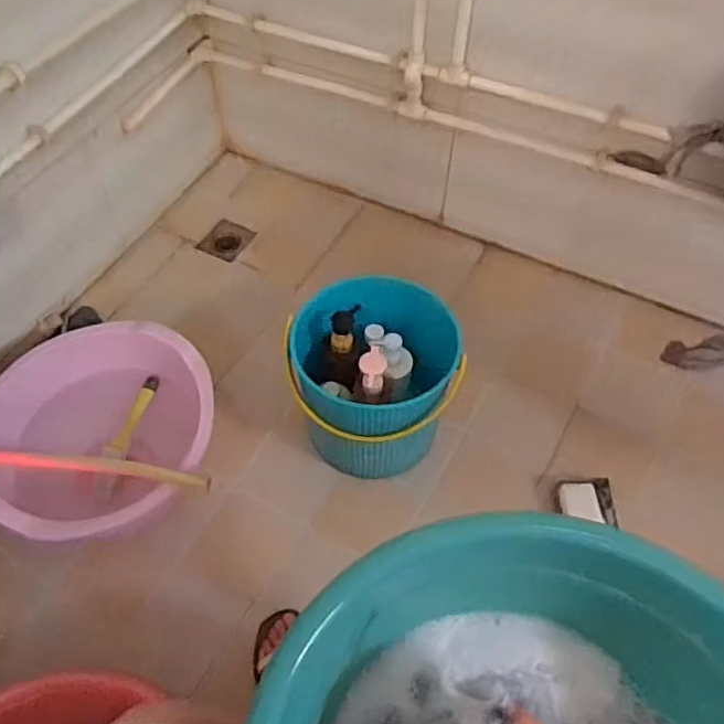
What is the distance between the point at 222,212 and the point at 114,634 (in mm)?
1034

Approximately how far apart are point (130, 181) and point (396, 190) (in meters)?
0.594

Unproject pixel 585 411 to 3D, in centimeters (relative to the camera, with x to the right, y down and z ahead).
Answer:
(40.0, 9.3, 123.2)

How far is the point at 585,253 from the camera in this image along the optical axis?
137.2cm

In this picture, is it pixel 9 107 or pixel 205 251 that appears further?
pixel 205 251

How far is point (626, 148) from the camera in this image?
3.811 feet

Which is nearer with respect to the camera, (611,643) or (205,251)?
(611,643)

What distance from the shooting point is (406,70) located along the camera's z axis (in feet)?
4.004

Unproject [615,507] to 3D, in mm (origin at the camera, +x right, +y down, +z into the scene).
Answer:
(409, 241, 1107)

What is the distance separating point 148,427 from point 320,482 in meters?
0.318

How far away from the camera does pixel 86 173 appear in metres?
1.283

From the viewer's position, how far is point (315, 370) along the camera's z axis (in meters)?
0.999

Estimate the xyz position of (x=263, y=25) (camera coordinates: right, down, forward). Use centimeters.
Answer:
(-20.3, -66.8, 132.5)

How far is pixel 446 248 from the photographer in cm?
145.1

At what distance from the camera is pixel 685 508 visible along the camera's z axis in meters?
1.124

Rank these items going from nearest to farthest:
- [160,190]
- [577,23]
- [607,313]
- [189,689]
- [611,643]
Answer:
[611,643] < [189,689] < [577,23] < [607,313] < [160,190]

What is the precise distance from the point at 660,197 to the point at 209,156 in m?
0.986

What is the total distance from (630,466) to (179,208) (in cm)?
112.5

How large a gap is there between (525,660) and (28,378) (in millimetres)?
865

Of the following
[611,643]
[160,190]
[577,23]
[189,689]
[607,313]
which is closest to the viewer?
[611,643]

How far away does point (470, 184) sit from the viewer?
4.618ft

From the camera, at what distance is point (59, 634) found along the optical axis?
980mm

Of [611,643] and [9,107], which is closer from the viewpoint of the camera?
[611,643]
